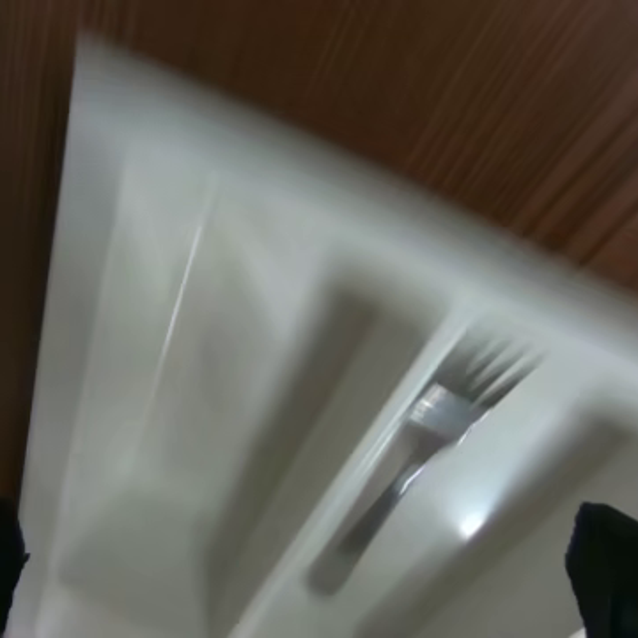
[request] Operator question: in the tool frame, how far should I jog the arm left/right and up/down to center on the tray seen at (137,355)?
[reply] left by 6.8 centimetres, then down by 4.9 centimetres
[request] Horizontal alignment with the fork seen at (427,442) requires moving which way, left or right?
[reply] right
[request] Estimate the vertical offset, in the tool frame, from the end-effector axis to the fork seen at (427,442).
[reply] down by 7.4 centimetres
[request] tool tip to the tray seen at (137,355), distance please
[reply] about 17.2 centimetres
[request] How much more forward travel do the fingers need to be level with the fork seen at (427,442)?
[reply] about 12.2 centimetres
